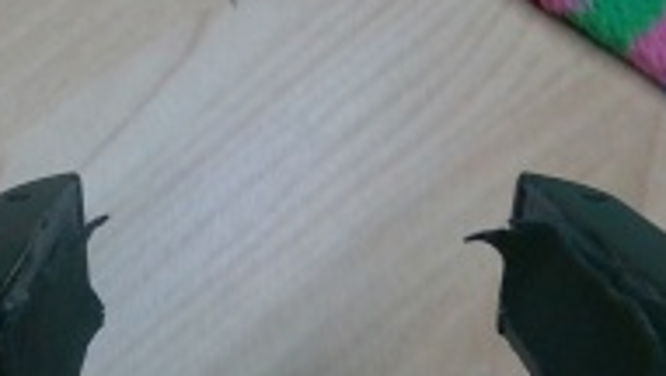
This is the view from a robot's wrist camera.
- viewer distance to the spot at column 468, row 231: 0.171 meters
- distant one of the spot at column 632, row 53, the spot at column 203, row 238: the spot at column 632, row 53
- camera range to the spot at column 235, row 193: 0.168 meters
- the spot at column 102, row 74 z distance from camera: 0.181 meters
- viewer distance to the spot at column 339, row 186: 0.172 meters
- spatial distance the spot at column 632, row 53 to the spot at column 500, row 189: 0.052 meters
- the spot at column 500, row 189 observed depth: 0.178 meters
